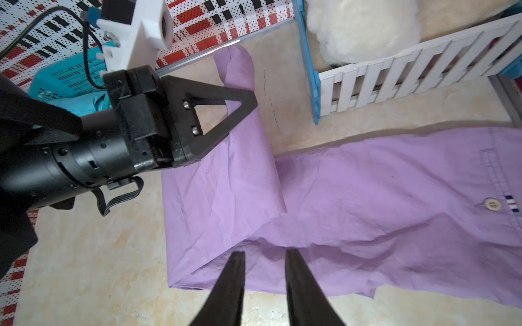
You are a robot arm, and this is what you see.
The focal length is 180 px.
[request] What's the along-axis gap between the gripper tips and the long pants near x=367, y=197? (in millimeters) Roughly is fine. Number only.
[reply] 181
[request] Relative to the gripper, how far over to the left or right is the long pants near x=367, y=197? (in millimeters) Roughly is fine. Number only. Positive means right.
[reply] +171
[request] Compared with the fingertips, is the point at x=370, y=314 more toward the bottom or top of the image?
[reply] bottom
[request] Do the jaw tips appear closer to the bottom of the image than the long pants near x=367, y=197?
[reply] yes
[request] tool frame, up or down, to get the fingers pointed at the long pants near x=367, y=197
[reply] down
